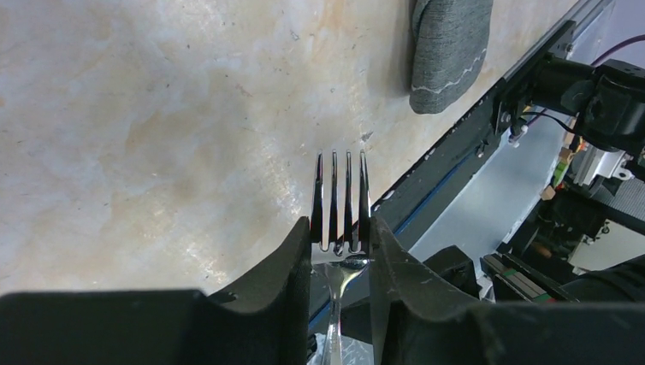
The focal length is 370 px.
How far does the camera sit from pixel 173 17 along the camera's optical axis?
0.145m

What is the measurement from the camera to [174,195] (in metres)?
0.183

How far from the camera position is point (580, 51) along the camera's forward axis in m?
0.576

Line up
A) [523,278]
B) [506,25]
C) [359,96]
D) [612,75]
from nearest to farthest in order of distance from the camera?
[523,278] < [359,96] < [506,25] < [612,75]

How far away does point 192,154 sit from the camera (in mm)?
179

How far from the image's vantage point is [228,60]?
170 mm

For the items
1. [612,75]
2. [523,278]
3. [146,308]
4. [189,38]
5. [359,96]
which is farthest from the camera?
[612,75]

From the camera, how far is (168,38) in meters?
0.148

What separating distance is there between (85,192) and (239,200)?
0.079 metres

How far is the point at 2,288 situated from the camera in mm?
149

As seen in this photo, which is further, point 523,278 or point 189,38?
point 523,278

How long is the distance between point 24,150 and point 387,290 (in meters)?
0.133

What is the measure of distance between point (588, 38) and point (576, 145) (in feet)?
1.227

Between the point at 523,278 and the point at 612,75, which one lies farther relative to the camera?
the point at 612,75

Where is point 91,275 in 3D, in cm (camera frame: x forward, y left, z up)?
(17.2, 10.5, -4.2)

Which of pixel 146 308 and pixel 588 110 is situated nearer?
pixel 146 308

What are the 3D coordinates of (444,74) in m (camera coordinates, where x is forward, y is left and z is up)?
(0.246, -0.083, 0.073)

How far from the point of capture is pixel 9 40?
11.7cm

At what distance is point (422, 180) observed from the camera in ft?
1.231

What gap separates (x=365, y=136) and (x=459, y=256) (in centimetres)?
11.5

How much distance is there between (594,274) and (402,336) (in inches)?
7.03

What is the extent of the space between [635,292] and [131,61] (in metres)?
0.244

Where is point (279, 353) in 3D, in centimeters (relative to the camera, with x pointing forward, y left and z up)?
(6.2, 0.7, -2.8)
